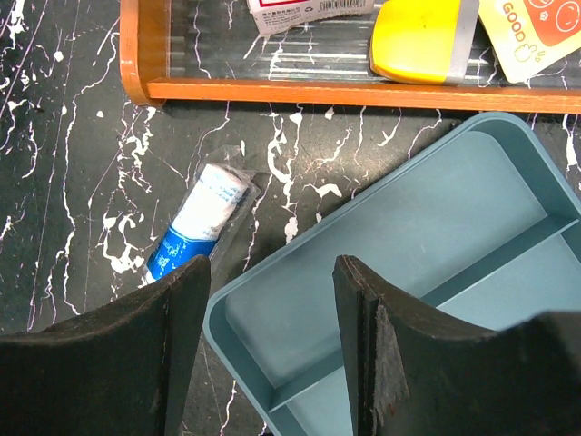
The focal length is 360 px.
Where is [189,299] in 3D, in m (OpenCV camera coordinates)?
(-0.033, 0.025, 0.115)

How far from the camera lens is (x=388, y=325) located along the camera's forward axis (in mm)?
75

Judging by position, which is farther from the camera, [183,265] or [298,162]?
[298,162]

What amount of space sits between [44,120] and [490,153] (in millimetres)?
294

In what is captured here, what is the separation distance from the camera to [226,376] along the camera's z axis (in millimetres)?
248

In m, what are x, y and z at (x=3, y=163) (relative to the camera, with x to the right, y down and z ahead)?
(-0.205, -0.042, 0.252)

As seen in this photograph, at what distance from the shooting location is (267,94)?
0.198 meters

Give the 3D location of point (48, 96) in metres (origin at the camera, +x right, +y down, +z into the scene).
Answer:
(-0.167, -0.086, 0.243)

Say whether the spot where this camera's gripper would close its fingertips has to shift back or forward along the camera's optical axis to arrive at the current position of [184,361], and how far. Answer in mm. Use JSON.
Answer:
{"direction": "back", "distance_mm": 39}

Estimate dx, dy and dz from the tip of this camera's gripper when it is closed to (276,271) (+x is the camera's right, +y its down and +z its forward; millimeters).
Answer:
(-1, 15, 81)

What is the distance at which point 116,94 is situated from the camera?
0.780 ft

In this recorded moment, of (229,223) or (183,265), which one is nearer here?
(183,265)

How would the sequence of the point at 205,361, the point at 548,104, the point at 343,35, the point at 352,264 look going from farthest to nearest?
the point at 205,361 > the point at 343,35 > the point at 548,104 > the point at 352,264

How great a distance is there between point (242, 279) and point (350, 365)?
105 millimetres

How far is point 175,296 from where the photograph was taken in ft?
0.331

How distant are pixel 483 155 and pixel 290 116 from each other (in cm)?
11.9

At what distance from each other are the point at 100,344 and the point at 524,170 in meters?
0.227

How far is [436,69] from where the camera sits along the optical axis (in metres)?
0.192

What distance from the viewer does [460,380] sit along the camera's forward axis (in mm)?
51

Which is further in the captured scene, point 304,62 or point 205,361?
point 205,361

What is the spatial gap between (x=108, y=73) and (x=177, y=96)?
2.78 inches

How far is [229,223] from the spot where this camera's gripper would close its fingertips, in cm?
8.0

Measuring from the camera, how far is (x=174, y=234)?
20.9 centimetres

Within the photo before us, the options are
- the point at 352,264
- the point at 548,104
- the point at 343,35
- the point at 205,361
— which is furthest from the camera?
the point at 205,361

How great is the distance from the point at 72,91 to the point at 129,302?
21.4 cm

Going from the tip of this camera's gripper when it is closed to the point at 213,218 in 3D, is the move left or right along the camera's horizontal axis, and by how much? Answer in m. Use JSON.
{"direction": "left", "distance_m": 0.037}

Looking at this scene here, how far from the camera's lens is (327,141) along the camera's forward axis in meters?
0.225
